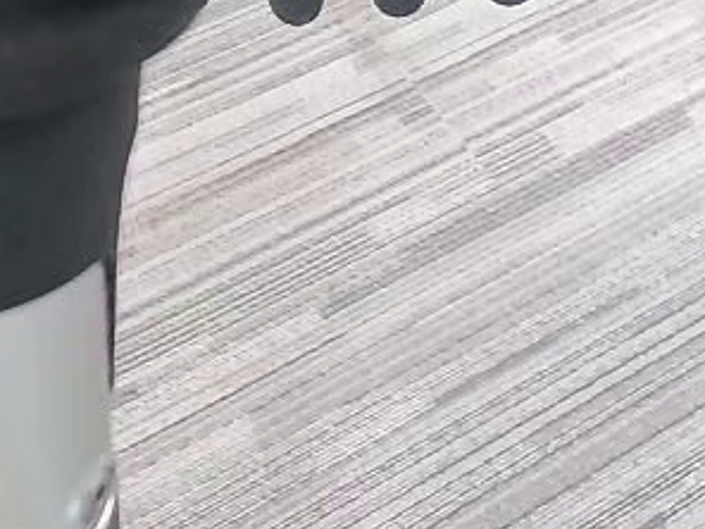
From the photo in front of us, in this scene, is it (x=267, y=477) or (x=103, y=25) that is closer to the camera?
(x=103, y=25)

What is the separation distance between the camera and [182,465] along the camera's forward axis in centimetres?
65.0

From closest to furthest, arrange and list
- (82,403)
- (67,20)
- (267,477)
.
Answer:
(67,20)
(82,403)
(267,477)

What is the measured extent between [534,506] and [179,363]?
32.4 centimetres

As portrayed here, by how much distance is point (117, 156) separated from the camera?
77 millimetres

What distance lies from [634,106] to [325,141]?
335mm

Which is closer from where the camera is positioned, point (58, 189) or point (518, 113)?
point (58, 189)

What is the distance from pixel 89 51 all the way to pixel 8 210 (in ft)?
0.056

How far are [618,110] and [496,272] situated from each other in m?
0.250

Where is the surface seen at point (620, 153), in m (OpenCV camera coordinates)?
(0.274, -0.117, 0.818)

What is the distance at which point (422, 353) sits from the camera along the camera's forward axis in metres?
0.704

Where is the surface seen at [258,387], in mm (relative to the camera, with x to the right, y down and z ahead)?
(-86, 111, 682)

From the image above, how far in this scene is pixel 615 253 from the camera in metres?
0.759

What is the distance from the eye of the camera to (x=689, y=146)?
82.4cm

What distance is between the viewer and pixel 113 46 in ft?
0.221

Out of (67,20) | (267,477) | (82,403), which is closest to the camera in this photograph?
(67,20)

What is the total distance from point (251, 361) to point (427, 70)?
40.3 cm

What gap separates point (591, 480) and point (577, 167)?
0.313 m

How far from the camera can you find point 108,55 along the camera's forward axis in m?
0.068

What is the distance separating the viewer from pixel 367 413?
67.8cm

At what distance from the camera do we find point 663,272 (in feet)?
2.468

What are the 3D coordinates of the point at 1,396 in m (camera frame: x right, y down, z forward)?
(-0.036, 0.014, 0.075)

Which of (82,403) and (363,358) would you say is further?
(363,358)
